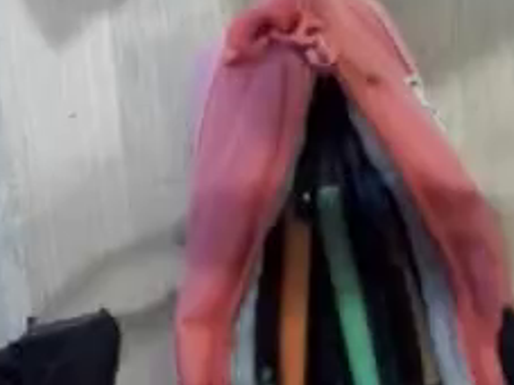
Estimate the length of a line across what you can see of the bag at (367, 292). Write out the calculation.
True size ≈ 10.7 cm
Endpoints: (180, 304), (510, 283)
Apparent size = √((510 - 180)² + (304 - 283)²) = 331 px
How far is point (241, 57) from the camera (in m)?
0.266
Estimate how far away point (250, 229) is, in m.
0.255
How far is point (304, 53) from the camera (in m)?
0.242
